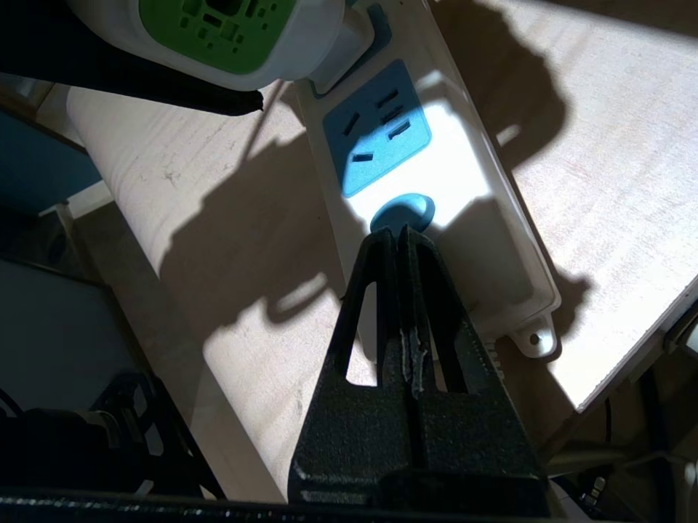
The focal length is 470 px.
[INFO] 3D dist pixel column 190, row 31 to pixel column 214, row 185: 125 mm
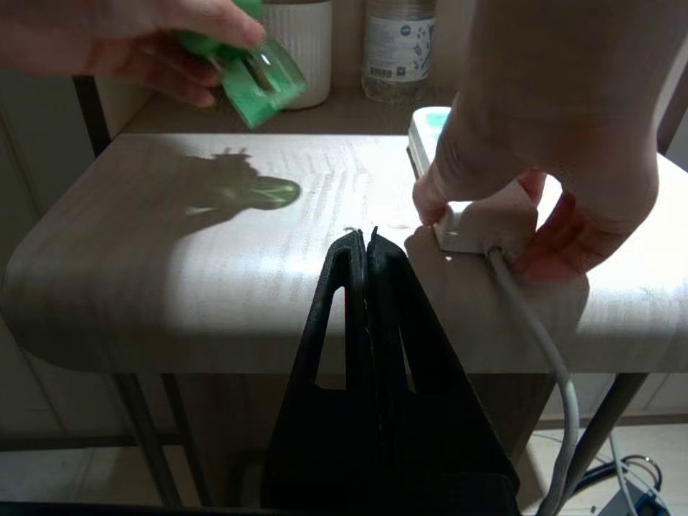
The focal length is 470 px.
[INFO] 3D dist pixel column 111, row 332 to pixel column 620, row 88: 257 mm
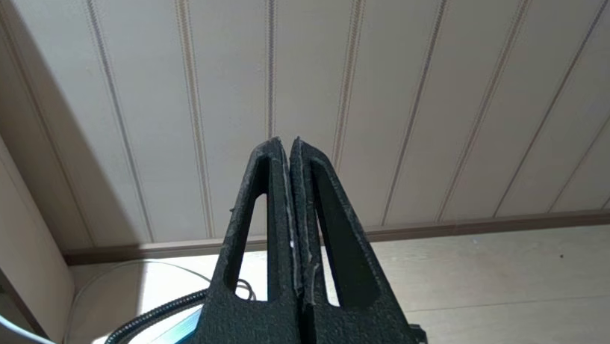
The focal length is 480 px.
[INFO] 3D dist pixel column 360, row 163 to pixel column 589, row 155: 367 mm
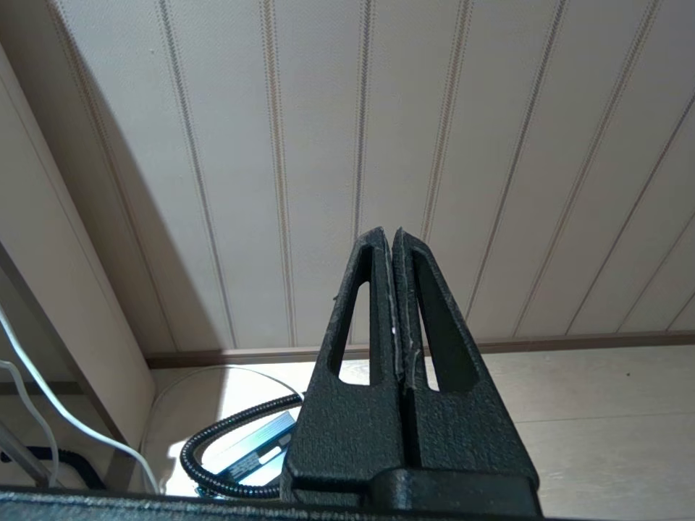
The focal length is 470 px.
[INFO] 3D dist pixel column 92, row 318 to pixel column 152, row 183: 219 mm
